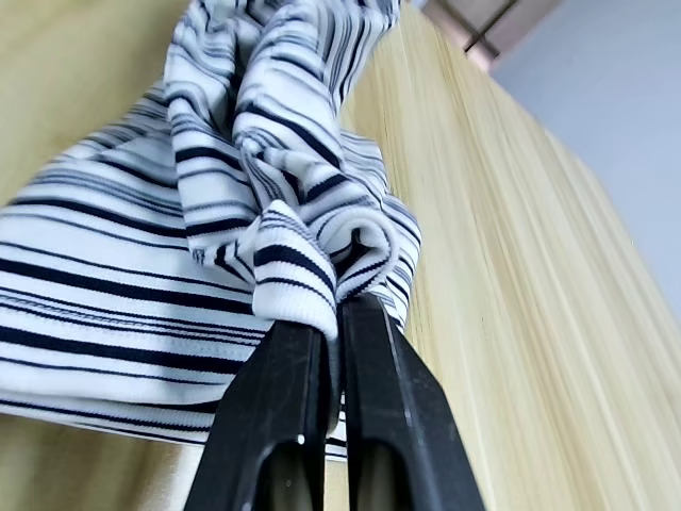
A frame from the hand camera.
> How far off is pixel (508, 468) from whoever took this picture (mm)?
184 millimeters from the camera.
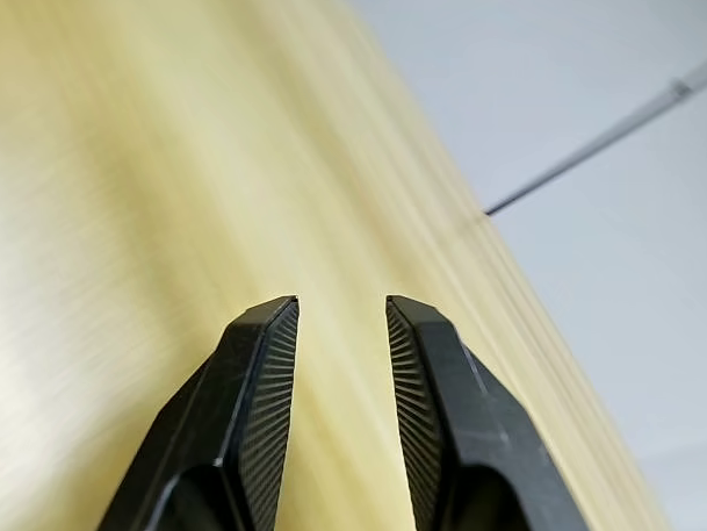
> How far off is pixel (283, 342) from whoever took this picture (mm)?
90 millimeters from the camera.
